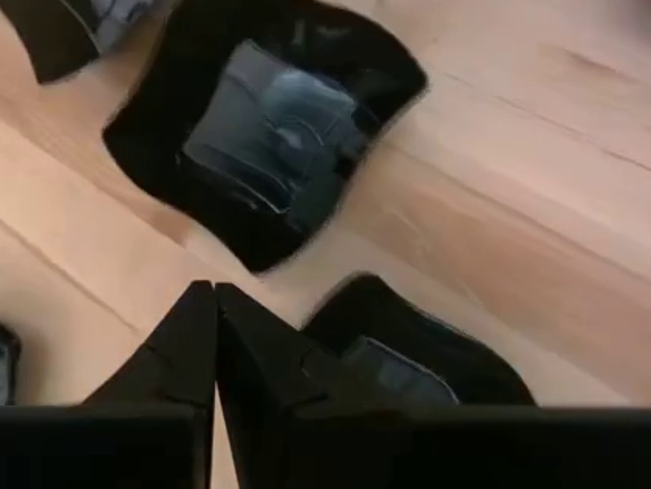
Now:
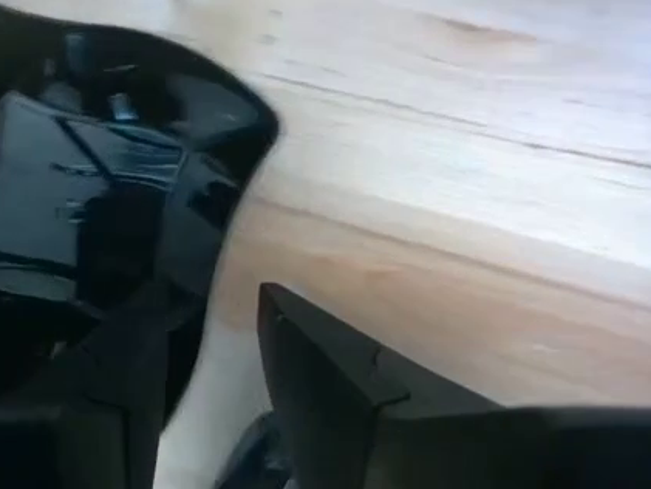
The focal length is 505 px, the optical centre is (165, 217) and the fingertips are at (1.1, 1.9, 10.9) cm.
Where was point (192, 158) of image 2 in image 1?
[360, 105]
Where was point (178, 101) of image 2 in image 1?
[363, 66]
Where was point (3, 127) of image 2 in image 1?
[236, 60]
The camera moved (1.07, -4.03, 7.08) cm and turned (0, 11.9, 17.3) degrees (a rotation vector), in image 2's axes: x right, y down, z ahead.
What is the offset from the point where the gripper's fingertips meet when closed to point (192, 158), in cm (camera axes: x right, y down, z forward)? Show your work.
Same point in image 1: (360, 105)
Lens distortion: small
Without the rotation = (360, 105) rotated by (0, -11.9, -17.3) degrees = (209, 75)
Shift in y = 75 - 158 = -83 px
Pixels from centre = 75 - 217 = -142 px
Depth = (focal length * move down - pixels from centre * move ahead) / shift = (505 * (-4.03) - (-142) * 7.08) / (-83) = (-2035.15 - (-1005.36)) / (-83) = -1029.79 / (-83) = 12.4 cm
Right of the camera = (x - centre x) * depth / focal length = (192 - 165) * 12.4 / 505 = 0.7 cm
Down from the camera = (y - centre y) * depth / focal length = (158 - 217) * 12.4 / 505 = -1.4 cm
Offset = (right, down, depth) - fingertips = (0.7, -1.4, 12.4) - (1.1, 1.9, 10.9) = (-0.4, -3.3, 1.5) cm
Would the fingertips close on that exact spot? no
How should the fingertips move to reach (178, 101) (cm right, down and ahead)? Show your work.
Same point in image 1: (363, 66)
Lens distortion: small
Without the rotation = (363, 66) rotated by (0, -11.9, -17.3) degrees = (201, 39)
Shift in y = 39 - 101 = -62 px
Pixels from centre = 39 - 217 = -178 px
Depth = (focal length * move down - pixels from centre * move ahead) / shift = (505 * (-4.03) - (-178) * 7.08) / (-62) = (-2035.15 - (-1260.24)) / (-62) = -774.91 / (-62) = 12.5 cm
Right of the camera = (x - centre x) * depth / focal length = (178 - 165) * 12.5 / 505 = 0.3 cm
Down from the camera = (y - centre y) * depth / focal length = (101 - 217) * 12.5 / 505 = -2.9 cm
Offset = (right, down, depth) - fingertips = (0.3, -2.9, 12.5) - (1.1, 1.9, 10.9) = (-0.8, -4.8, 1.6) cm
Would the fingertips close on that exact spot? no
